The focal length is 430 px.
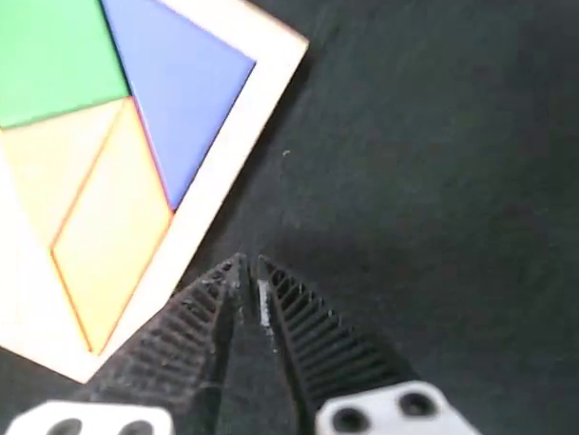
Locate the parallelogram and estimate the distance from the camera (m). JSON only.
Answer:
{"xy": [110, 228], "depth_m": 0.129}

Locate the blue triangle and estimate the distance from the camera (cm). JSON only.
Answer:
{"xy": [177, 75], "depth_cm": 12.3}

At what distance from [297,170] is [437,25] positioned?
0.197ft

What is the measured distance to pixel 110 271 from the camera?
132 mm

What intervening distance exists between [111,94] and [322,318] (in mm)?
84

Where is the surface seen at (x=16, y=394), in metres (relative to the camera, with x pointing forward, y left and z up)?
(0.140, 0.089, -0.057)

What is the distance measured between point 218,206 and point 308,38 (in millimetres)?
57

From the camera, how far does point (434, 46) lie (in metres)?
0.130

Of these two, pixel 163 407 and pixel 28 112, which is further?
pixel 28 112

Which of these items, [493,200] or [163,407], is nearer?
[163,407]

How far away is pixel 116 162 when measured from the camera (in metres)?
0.126

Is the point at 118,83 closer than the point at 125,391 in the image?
No

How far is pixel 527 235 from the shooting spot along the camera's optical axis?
142mm

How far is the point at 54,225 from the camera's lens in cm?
12.8

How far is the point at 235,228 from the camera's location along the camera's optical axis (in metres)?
0.135

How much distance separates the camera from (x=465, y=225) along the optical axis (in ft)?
0.459

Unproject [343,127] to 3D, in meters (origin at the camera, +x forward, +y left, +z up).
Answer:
(0.132, -0.017, 0.028)

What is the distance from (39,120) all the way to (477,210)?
135mm

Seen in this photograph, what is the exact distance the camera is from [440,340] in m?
0.146
